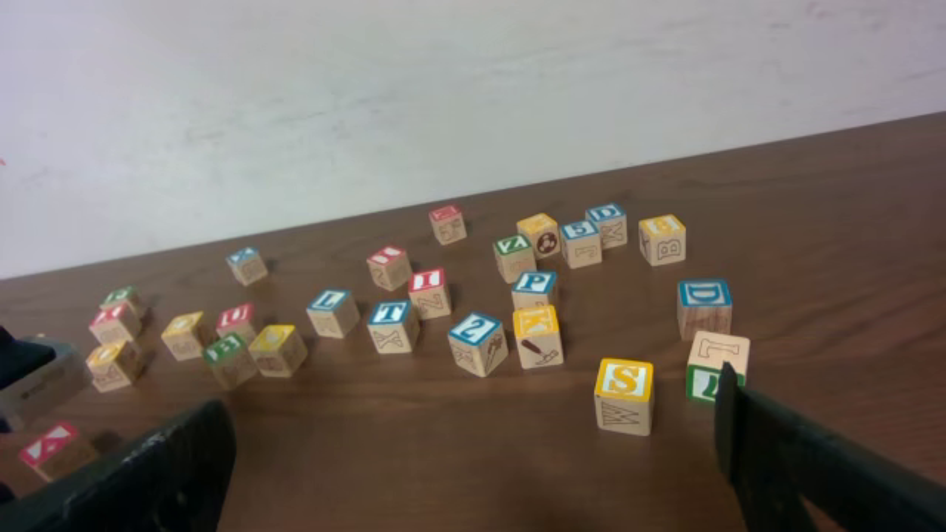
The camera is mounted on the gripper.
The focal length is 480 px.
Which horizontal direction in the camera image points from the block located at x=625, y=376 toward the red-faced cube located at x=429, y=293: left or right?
Left

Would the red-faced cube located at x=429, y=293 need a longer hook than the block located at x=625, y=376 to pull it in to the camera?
Yes

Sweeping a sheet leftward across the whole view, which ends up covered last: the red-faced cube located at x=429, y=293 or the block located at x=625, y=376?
The red-faced cube

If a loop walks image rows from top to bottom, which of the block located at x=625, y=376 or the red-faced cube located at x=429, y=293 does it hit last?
The block

